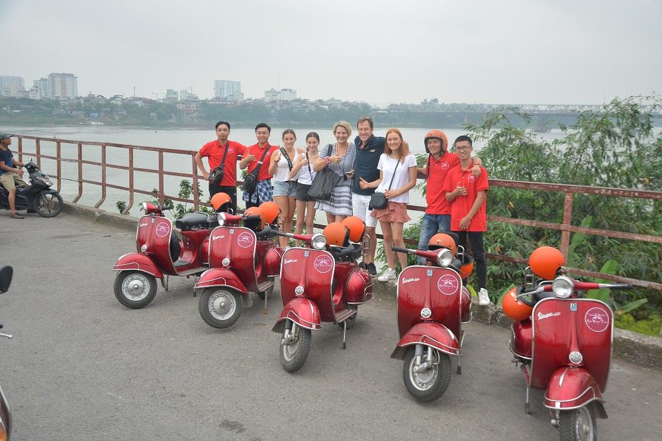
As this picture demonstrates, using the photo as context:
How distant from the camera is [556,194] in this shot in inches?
307

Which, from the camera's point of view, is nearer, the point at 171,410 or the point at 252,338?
the point at 171,410

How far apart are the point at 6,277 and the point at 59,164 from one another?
10.8 meters

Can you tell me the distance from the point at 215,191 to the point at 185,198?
8.38 feet

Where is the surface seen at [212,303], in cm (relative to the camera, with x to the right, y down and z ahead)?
(-105, 73, 543)

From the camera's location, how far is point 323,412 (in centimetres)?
393

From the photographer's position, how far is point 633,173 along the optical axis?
25.8ft

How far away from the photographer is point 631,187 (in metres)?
7.95

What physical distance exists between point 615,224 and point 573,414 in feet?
15.3

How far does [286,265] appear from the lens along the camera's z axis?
5.02 metres

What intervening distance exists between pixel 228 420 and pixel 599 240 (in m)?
5.33

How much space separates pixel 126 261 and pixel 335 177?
238cm

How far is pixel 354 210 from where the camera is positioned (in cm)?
669

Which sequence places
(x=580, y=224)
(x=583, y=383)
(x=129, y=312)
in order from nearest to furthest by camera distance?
(x=583, y=383)
(x=129, y=312)
(x=580, y=224)

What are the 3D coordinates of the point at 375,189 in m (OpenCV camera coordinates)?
(0.47, -0.33, 6.44)

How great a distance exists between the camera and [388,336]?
540cm

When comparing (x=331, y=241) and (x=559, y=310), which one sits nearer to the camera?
(x=559, y=310)

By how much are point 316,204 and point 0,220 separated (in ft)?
21.3

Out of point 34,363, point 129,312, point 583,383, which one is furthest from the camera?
point 129,312

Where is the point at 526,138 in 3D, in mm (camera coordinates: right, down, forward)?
(2685, -1131, 8445)

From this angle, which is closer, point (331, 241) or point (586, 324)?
point (586, 324)

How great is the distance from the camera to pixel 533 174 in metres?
8.31

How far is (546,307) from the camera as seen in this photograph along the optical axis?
12.5 ft
